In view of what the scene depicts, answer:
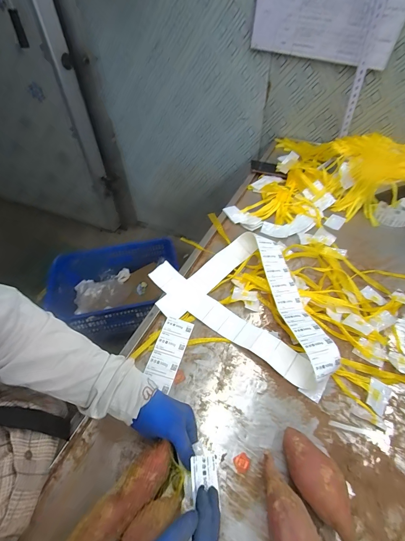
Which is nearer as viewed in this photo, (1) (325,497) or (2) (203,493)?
(2) (203,493)

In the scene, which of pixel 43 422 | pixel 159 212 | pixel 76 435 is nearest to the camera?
pixel 43 422

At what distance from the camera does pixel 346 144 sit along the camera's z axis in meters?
0.93

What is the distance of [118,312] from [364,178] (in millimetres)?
1094

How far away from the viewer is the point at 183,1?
101.7cm

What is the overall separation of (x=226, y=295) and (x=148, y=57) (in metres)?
1.22

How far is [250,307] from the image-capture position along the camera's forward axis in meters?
0.61

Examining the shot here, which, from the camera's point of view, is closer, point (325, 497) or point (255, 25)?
point (325, 497)

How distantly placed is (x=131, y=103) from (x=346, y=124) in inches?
40.59

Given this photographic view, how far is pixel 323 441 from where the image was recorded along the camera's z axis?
1.491 ft

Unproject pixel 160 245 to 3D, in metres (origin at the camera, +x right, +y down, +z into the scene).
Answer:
(-0.226, -0.146, 1.524)

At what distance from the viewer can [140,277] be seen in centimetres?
149.3

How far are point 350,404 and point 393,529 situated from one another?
161mm

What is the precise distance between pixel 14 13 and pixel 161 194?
3.033ft

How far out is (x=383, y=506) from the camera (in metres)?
0.39

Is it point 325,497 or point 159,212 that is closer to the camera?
point 325,497

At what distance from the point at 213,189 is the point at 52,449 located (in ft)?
4.44

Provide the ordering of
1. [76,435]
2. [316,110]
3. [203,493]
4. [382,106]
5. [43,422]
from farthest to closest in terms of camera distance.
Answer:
[316,110] > [382,106] > [76,435] > [43,422] > [203,493]

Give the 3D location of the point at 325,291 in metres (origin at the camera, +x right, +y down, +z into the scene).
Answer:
(0.286, 0.047, 0.608)

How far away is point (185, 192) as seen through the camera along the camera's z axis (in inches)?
62.93

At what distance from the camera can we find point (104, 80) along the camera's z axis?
1.30m

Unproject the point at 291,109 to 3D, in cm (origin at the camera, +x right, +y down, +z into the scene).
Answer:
(39.4, -70.8, 113.5)

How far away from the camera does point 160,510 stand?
0.36 meters
